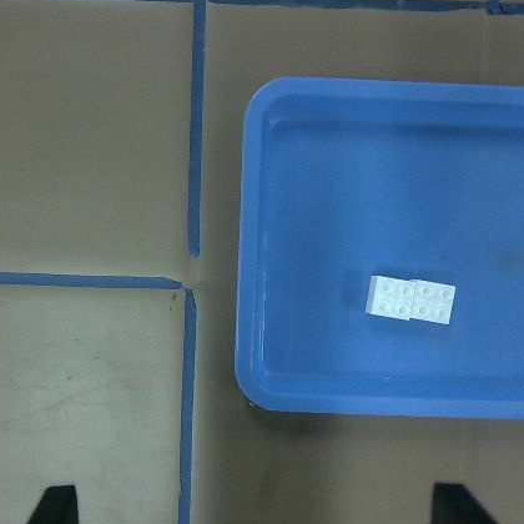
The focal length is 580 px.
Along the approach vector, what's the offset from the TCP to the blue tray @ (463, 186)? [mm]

346 mm

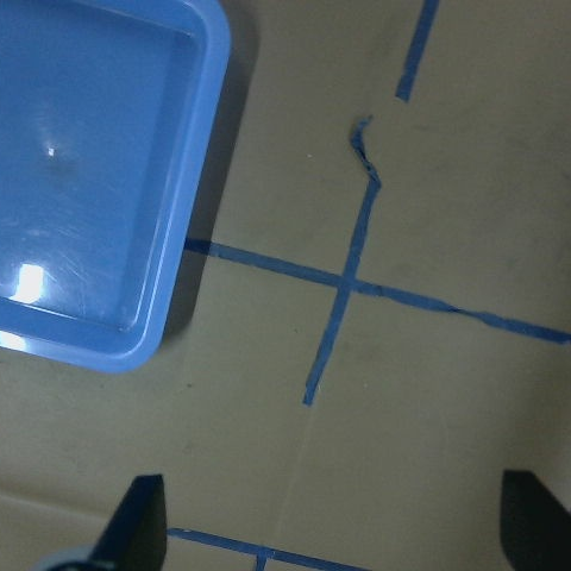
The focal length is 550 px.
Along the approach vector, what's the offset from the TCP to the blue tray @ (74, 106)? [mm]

239 mm

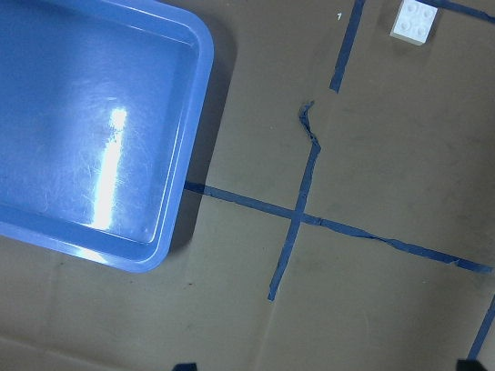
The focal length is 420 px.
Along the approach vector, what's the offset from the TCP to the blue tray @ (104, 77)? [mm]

289 mm

